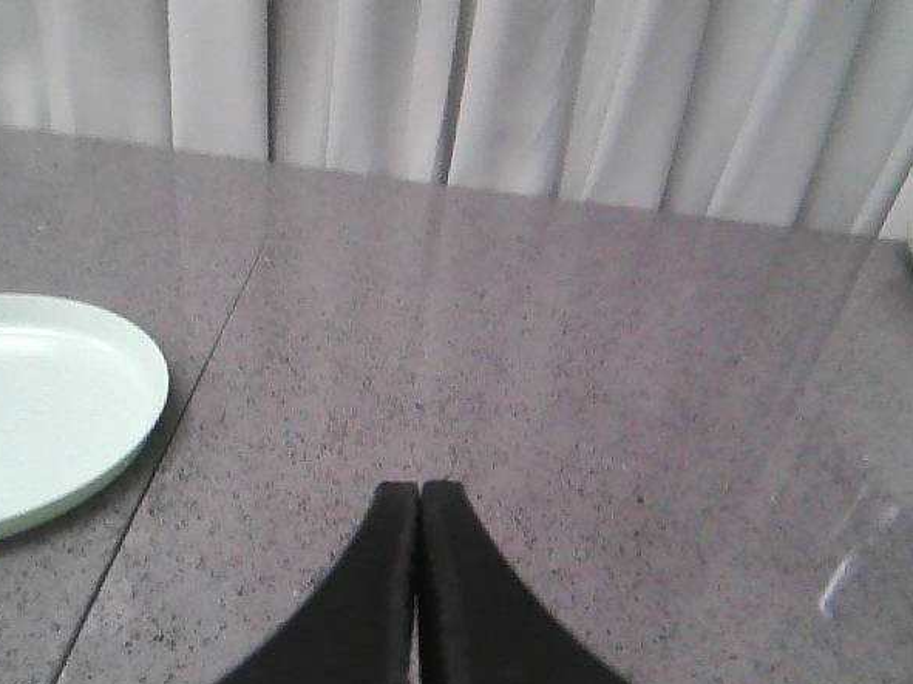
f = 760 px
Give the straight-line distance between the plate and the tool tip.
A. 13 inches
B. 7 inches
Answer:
A. 13 inches
